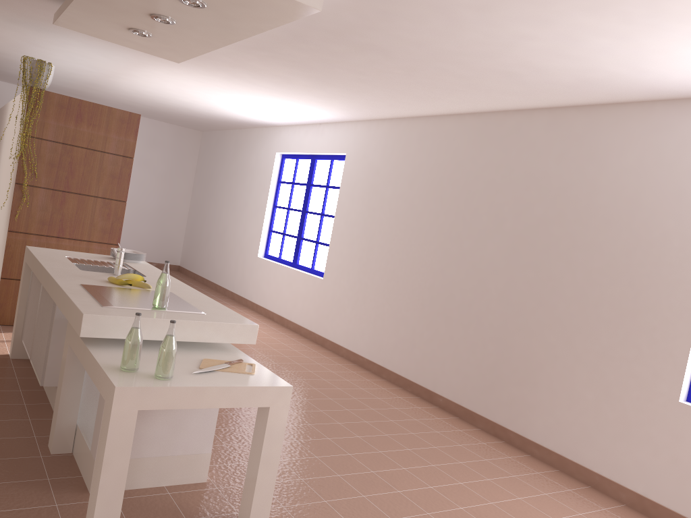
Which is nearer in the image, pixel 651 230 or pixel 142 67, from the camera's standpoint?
pixel 651 230

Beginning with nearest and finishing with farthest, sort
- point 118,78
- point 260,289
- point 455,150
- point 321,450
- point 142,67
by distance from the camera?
point 321,450 → point 455,150 → point 142,67 → point 118,78 → point 260,289

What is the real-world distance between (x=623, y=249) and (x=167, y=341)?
116 inches

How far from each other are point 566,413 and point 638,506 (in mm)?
689

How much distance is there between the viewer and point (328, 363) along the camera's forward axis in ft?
19.1

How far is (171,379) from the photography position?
7.70ft

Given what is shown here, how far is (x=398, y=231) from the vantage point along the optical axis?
5756mm

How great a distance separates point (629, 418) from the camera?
3701 mm

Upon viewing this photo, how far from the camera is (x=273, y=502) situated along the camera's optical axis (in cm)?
286

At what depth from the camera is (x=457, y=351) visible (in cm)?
494

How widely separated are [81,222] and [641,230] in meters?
4.44

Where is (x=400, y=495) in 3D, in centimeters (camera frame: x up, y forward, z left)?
(-126, 319, -29)

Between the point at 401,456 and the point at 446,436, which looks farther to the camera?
the point at 446,436

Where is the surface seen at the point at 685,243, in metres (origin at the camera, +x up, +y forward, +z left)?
(0.09, 3.55, -2.02)

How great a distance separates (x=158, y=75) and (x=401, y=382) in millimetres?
3878

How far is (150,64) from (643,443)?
16.6 feet

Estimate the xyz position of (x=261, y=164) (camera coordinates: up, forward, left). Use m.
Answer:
(1.32, 8.40, 1.18)

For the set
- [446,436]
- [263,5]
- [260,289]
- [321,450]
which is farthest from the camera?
[260,289]

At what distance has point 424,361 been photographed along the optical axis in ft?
17.2

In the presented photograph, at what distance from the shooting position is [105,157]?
5.29 m

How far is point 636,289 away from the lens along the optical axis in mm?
3766

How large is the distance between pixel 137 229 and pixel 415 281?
6314 mm

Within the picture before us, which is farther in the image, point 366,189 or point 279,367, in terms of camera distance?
point 366,189
